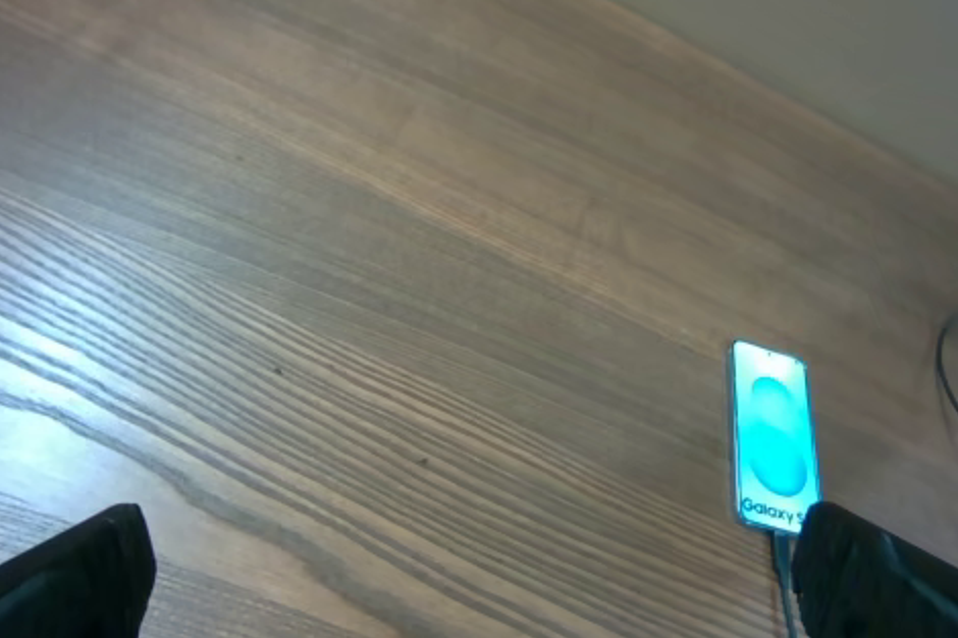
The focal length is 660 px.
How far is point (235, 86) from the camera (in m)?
0.488
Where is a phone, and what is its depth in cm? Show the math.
Position in the image: (773, 445)
Endpoints: (770, 352), (779, 531)
Size in pixels = √((779 − 770)² + (531 − 352)²) = 179 px
Actual size ≈ 13.8 cm
Distance = focal length × actual size / size in pixels = 660 × 13.8 / 179 = 50.9 cm
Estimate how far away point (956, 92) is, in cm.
68.5
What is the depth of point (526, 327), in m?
0.472
